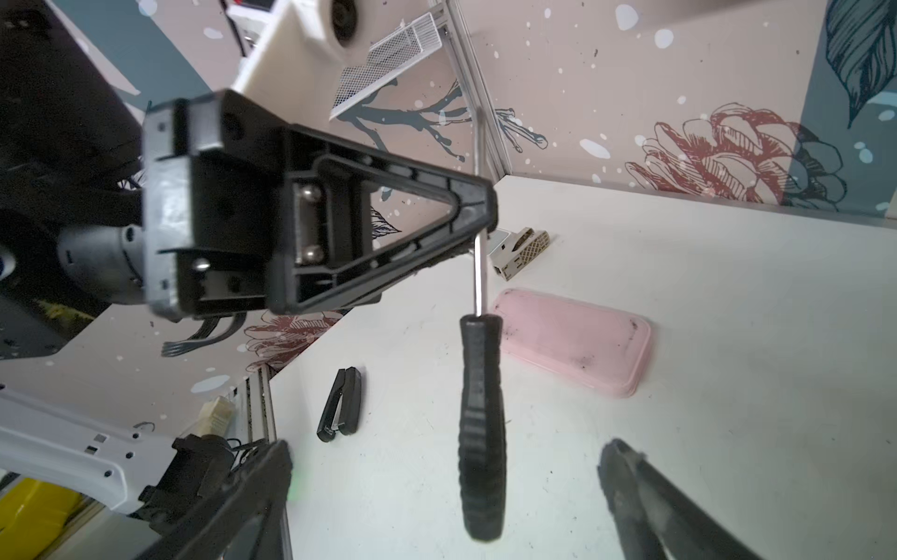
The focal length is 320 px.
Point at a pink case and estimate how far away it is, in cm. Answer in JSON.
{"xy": [587, 341], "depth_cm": 36.1}
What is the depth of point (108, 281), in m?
0.146
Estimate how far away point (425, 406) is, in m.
0.434
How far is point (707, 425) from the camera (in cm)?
28.7
